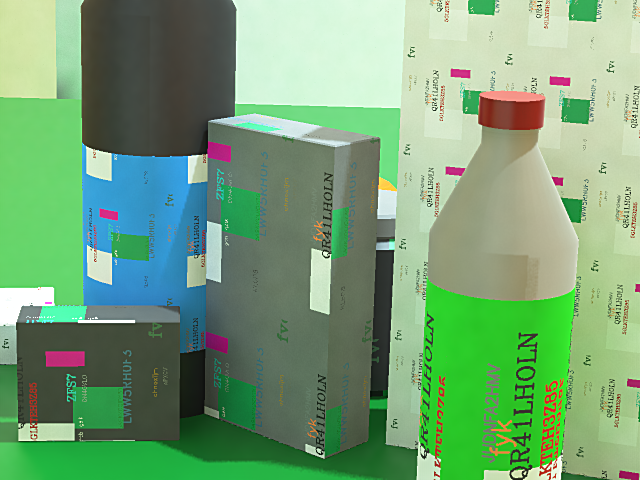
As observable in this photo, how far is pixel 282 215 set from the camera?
80.8cm

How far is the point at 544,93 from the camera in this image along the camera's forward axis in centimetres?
76.7

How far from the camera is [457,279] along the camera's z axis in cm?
68.0

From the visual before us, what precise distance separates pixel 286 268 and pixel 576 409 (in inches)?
6.79

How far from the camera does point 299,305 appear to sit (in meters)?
0.811

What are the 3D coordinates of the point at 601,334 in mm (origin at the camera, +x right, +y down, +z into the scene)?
(147, 49, 786)

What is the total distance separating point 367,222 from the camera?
807mm

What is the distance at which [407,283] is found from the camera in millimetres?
815

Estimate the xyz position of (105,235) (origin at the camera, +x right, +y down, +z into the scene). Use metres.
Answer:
(-0.121, -0.003, 0.849)

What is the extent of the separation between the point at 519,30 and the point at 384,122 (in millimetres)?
1080

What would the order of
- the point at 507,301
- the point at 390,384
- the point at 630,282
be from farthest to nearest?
the point at 390,384
the point at 630,282
the point at 507,301

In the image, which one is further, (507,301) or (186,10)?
(186,10)

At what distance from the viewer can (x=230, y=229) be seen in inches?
32.97

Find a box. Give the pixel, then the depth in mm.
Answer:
(98, 373), 824 mm

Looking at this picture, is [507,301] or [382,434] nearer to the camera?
[507,301]

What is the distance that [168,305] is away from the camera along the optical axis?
85.2 centimetres

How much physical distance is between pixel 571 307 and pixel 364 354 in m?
0.164

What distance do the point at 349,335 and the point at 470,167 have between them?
6.33 inches
